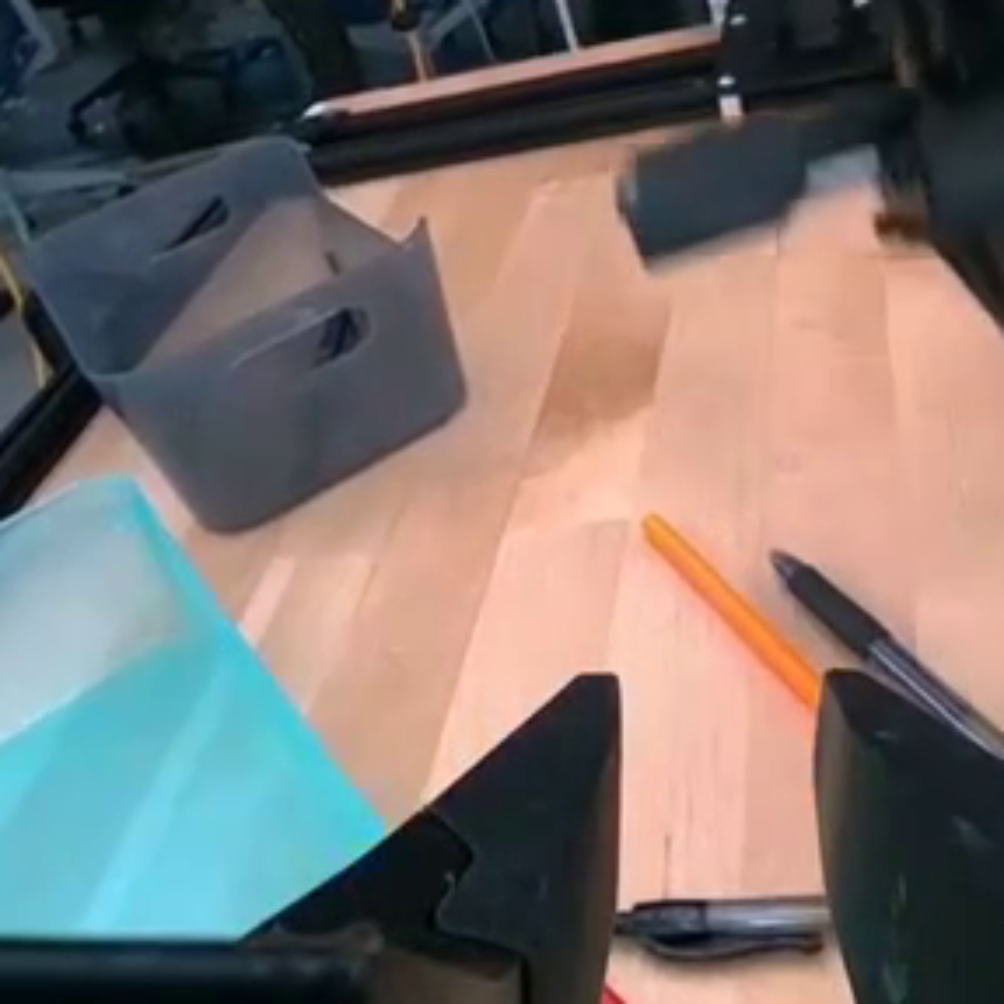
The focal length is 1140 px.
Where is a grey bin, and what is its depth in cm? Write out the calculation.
Location: (232, 334)
Endpoints: (109, 403), (425, 231)
Span in the image = sqrt((425 - 109)^2 + (403 - 231)^2) = 360 px
Actual span ≈ 13.1 cm
Distance from the camera = focal length * actual span / span in the image = 1140 * 13.1 / 360 = 41.5 cm
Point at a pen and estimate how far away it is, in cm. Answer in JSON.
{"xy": [830, 606], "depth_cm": 33.7}
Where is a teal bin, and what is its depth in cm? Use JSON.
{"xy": [15, 760], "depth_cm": 38.1}
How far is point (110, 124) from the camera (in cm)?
357.4
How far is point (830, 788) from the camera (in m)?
0.098
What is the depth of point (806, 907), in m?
0.266
